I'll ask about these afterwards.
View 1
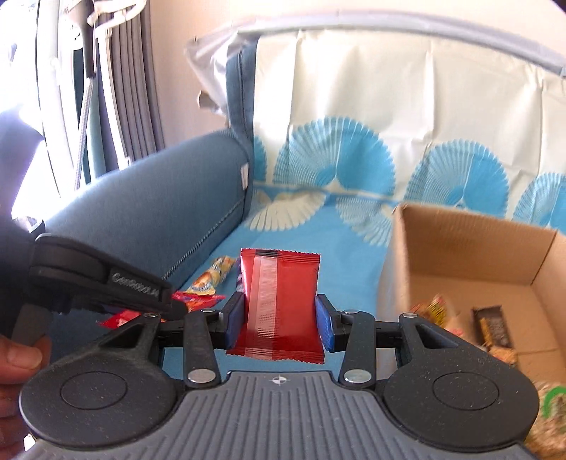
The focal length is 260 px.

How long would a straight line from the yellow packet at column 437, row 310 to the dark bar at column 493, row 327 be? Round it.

About 10 cm.

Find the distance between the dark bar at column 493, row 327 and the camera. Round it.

About 22 cm.

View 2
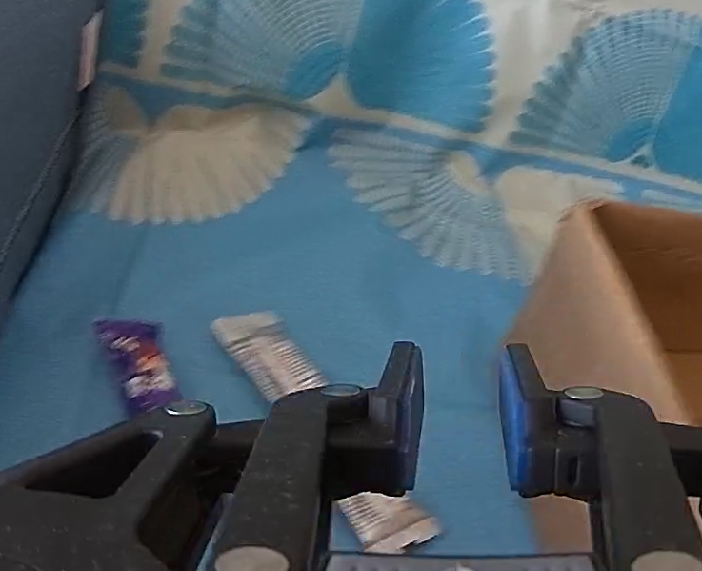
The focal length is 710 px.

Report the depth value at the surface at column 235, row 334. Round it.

About 40 cm.

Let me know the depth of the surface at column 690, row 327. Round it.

About 41 cm.

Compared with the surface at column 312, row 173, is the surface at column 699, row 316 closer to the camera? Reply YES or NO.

YES.

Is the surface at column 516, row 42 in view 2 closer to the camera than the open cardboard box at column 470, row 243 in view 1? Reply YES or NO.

NO.

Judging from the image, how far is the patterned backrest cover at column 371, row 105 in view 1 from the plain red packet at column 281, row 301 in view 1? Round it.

About 52 cm.

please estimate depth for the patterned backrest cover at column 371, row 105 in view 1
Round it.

About 49 cm.

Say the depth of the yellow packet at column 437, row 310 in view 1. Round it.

About 22 cm.

